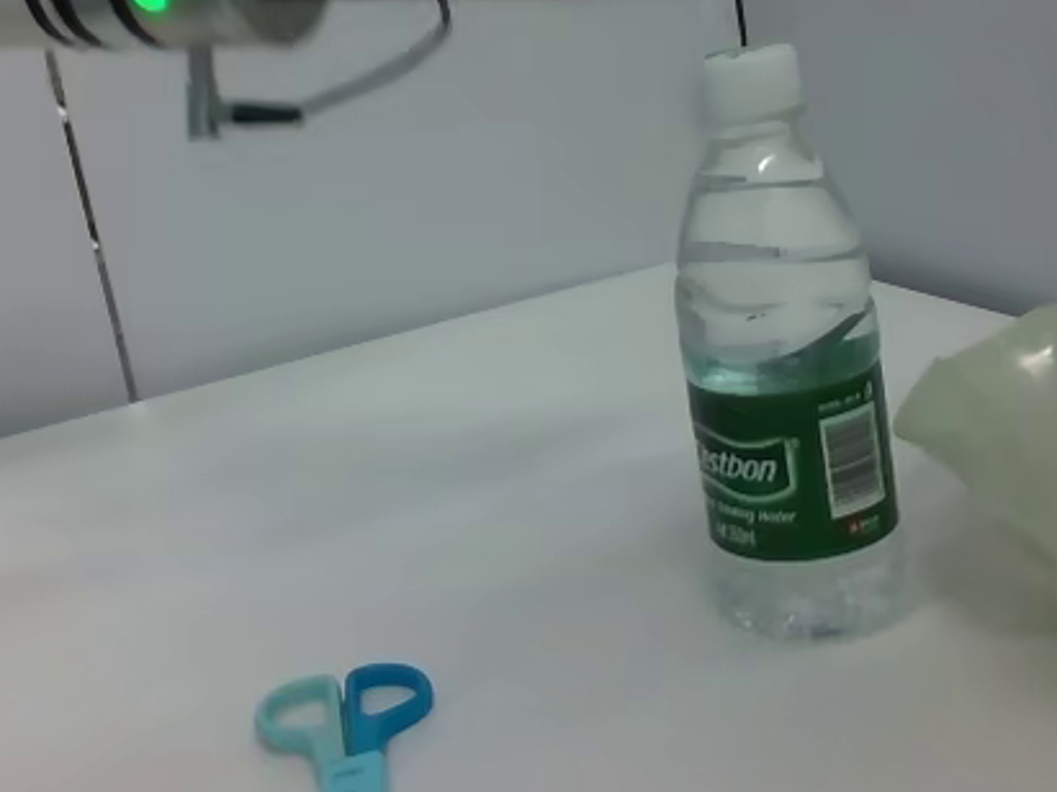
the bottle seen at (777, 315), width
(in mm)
57 millimeters
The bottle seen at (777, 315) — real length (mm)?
177 millimeters
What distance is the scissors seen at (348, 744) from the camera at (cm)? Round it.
45 centimeters
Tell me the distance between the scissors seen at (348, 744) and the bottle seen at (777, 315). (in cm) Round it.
18 centimeters
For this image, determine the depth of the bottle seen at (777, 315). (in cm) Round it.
45 centimeters
